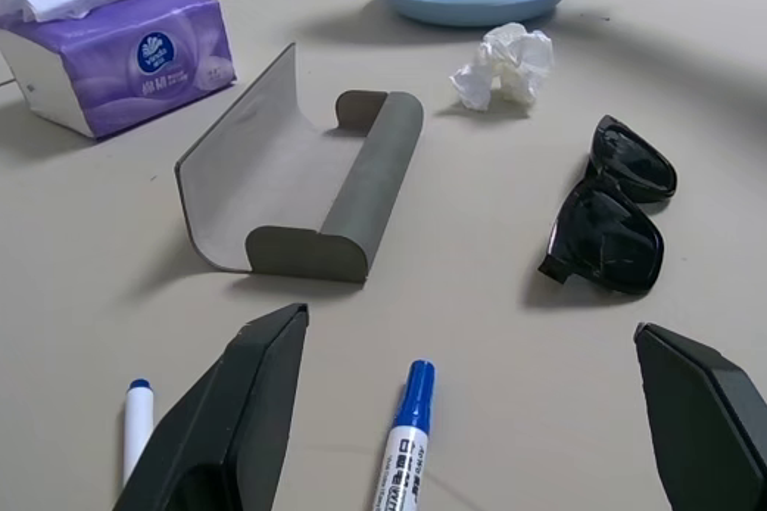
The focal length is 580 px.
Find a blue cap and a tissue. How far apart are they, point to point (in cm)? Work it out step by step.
Blue cap: at (418, 389), depth ≈ 22.1 cm
Tissue: at (514, 52), depth ≈ 38.6 cm
Difference across the image ≈ 21.2 cm
Depth difference = 38.6 - 22.1 = 16.5 cm
Total distance = sqrt(difference across the image^2 + depth difference^2) = sqrt(21.2^2 + 16.5^2) = 26.9 cm
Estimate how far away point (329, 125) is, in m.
0.397
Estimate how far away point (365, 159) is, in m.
0.312
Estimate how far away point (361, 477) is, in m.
0.206
